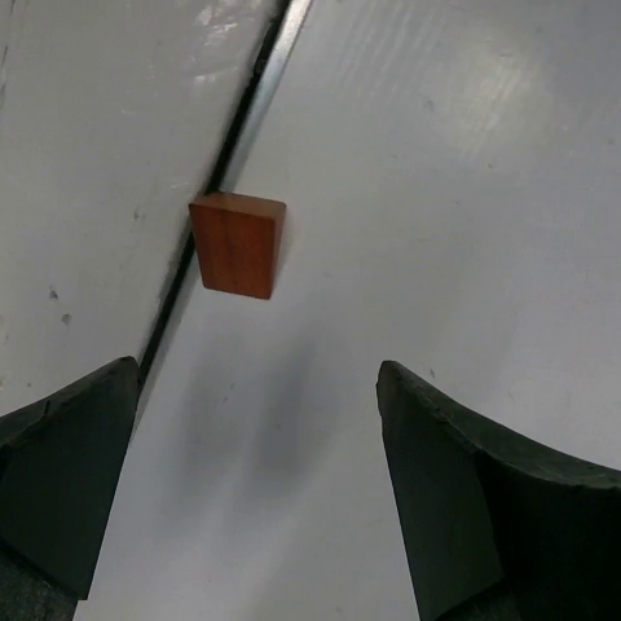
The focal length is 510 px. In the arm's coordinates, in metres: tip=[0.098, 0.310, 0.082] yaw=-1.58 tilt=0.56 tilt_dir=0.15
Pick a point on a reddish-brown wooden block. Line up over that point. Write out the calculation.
Reddish-brown wooden block: pixel (236, 227)
Spot straight below the gripper: (281, 297)
Offset right in the picture ≈ -0.012 m
Offset up in the picture ≈ 0.036 m
Picture right, in the arm's axes = (cos(yaw), sin(yaw)) = (cos(-1.58), sin(-1.58)) = (-0.009, -1.000)
Picture up, in the arm's axes = (-sin(yaw), cos(yaw)) = (1.000, -0.009)
Move = offset right × picture right + offset up × picture up = -0.012 × (-0.009, -1.000) + 0.036 × (1.000, -0.009) = (0.036, 0.012) m
Target = tip + move = (0.098, 0.310) + (0.036, 0.012) = (0.134, 0.322) m
Length of the move = √(0.036² + 0.012²) = 0.038 m
Already lined up (within 0.02 m)? 0.038 ≥ 0.02, so no
